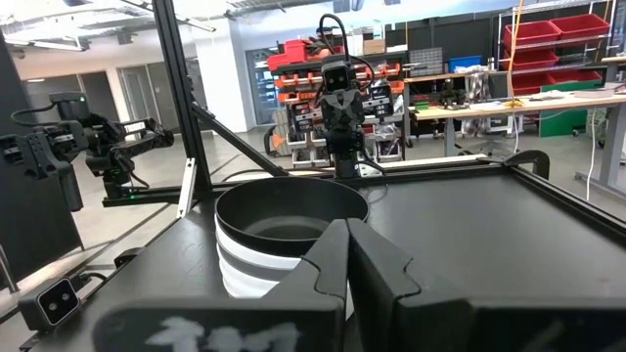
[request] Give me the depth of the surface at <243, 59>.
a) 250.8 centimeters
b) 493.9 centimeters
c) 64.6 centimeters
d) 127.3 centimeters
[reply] b)
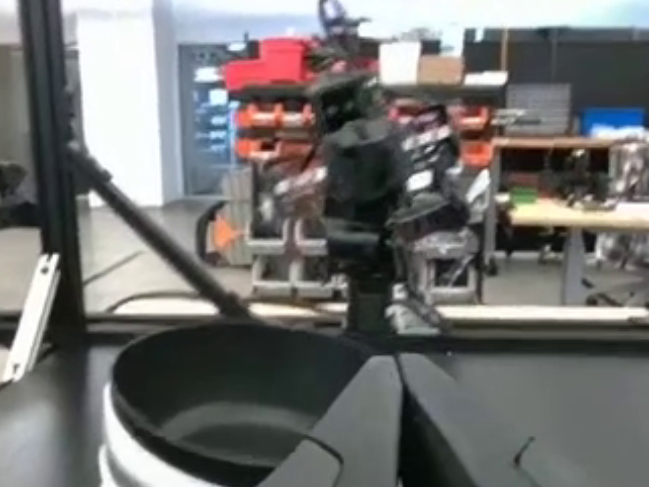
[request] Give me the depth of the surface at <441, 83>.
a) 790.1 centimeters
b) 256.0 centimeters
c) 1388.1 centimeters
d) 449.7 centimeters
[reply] b)
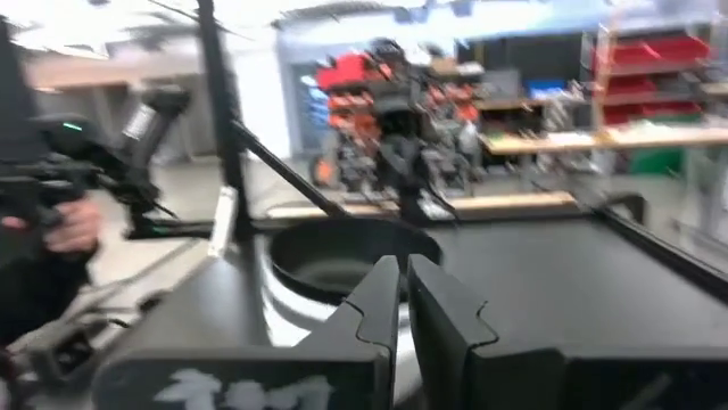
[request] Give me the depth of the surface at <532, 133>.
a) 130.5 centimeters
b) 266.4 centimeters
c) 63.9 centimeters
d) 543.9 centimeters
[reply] b)
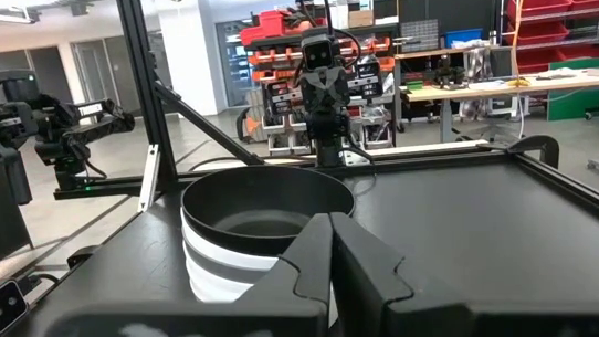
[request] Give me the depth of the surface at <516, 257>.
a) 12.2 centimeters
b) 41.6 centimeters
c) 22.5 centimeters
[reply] b)
